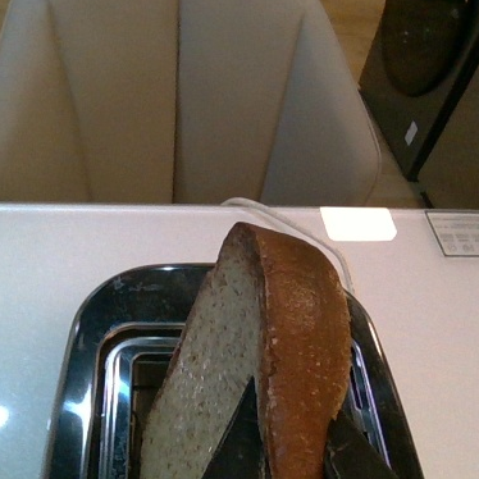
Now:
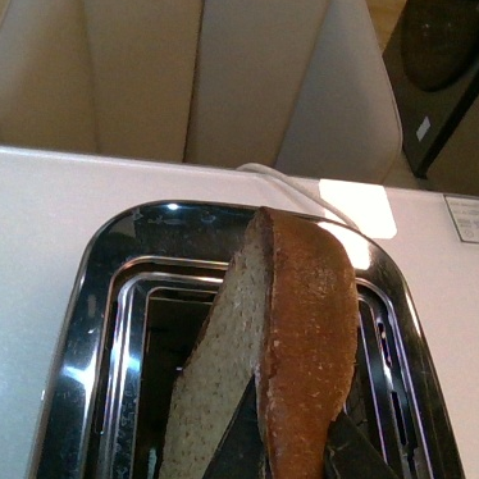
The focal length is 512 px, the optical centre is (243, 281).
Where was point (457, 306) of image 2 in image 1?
[444, 321]
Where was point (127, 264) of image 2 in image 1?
[111, 333]
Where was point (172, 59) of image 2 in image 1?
[153, 101]
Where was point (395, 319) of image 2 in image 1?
[361, 361]
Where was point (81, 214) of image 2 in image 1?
[75, 263]
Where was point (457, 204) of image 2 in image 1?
[439, 219]
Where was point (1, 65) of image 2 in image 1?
out of view
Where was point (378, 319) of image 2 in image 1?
hidden
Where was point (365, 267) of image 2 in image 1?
hidden
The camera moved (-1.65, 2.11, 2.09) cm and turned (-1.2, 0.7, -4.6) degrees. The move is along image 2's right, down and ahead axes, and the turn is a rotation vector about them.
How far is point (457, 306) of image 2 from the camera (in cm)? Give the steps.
Match in image 1: (444, 321)
Lens distortion: small
Corrected for the turn = (444, 321) rotated by (1.2, -0.7, 4.6) degrees = (433, 326)
Parallax in x = 433 - 457 = -24 px
Pixels from centre = 433 - 243 = 190 px
Depth = (focal length * move right - pixels from centre * move ahead) / parallax = (512 * (-1.65) - 190 * 2.09) / (-24) = (-844.8 - 397.1) / (-24) = -1241.9 / (-24) = 51.7 cm
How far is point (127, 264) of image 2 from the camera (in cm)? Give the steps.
Match in image 1: (111, 333)
Lens distortion: small
Corrected for the turn = (111, 333) rotated by (1.2, -0.7, 4.6) degrees = (101, 311)
Parallax in y = 311 - 264 = 47 px
Pixels from centre = 311 - 281 = 30 px
Depth = (focal length * move down - pixels from centre * move ahead) / parallax = (512 * 2.11 - 30 * 2.09) / 47 = (1080.32 - 62.7) / 47 = 1017.62 / 47 = 21.7 cm
